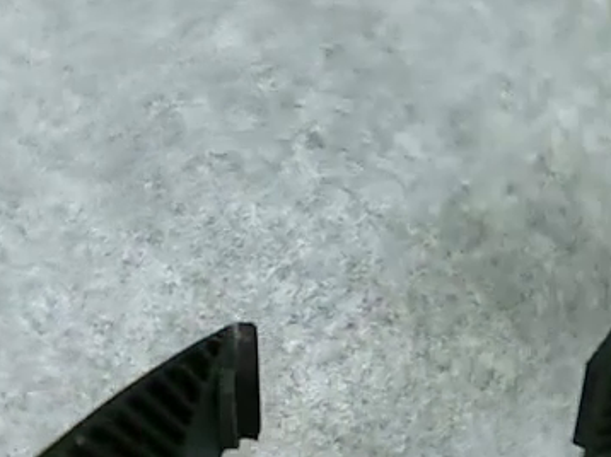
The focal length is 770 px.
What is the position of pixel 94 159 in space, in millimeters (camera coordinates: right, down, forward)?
(-51, -17, 188)

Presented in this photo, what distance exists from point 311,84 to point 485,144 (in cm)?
4.4

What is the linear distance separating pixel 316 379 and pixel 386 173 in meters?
0.058

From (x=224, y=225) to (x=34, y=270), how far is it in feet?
0.167

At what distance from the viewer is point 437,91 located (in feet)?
0.594

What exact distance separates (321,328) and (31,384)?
0.079m

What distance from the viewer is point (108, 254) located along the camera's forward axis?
0.644 ft

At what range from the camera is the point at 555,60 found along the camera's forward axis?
178 millimetres

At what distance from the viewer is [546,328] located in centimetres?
19.9

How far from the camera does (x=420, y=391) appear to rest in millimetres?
206

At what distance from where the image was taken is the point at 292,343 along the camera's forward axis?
202mm

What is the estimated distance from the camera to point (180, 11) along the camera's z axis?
177 millimetres

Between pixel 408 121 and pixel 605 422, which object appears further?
pixel 408 121

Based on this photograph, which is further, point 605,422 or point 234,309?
point 234,309

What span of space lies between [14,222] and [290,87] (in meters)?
0.078

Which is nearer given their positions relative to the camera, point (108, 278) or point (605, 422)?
point (605, 422)

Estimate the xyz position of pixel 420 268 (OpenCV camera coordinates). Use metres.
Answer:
(0.029, 0.010, 0.195)

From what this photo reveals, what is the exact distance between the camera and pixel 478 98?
18.1 cm

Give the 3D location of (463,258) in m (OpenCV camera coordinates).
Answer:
(0.039, 0.007, 0.194)

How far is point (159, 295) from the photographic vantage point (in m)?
0.199

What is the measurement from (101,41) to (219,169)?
0.040 m
